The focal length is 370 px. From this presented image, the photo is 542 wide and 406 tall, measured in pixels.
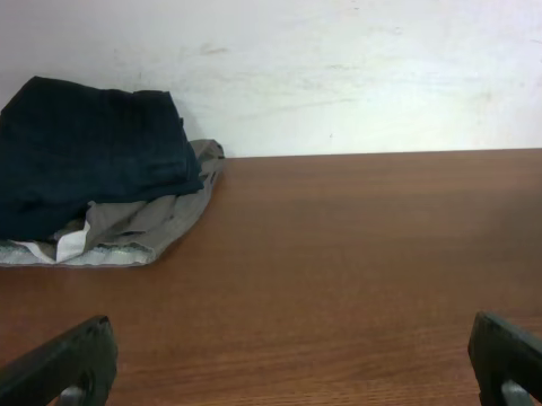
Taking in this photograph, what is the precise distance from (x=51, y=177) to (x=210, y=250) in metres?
0.188

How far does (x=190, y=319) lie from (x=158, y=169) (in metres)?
0.184

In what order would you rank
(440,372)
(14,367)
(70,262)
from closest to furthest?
(14,367), (440,372), (70,262)

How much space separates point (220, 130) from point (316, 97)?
162 mm

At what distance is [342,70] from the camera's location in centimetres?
56.0

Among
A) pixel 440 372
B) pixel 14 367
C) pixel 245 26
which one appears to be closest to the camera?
pixel 14 367

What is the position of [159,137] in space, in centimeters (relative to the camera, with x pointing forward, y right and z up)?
(48.7, -14.4, 8.6)

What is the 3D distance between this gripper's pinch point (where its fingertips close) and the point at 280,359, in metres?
0.205

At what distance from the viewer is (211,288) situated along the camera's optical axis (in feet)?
1.154

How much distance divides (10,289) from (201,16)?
0.406 metres

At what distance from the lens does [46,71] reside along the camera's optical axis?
0.548m

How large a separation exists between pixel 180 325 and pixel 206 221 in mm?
162

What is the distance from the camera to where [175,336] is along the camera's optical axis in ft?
0.997

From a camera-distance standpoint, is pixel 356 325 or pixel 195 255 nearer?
pixel 356 325

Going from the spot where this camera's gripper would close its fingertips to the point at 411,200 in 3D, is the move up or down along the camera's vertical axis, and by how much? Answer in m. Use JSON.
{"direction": "up", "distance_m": 0.038}

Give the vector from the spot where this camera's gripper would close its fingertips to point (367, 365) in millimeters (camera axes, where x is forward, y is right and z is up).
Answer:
(177, 68, -90)

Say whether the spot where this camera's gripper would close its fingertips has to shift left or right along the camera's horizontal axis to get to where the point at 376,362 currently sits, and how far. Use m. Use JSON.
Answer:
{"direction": "right", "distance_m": 0.075}

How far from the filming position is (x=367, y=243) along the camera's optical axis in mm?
407

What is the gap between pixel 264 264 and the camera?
379 mm

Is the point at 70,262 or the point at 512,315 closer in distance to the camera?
the point at 512,315

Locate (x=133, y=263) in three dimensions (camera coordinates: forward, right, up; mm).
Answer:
(379, -138, -61)

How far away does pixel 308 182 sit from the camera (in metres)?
0.538

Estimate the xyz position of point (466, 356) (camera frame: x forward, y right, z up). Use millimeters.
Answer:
(274, 153, -121)

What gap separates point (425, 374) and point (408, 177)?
34.2 centimetres

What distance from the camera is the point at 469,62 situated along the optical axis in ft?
1.839

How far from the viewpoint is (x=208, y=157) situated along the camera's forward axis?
0.543 m

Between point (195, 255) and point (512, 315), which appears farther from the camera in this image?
point (195, 255)
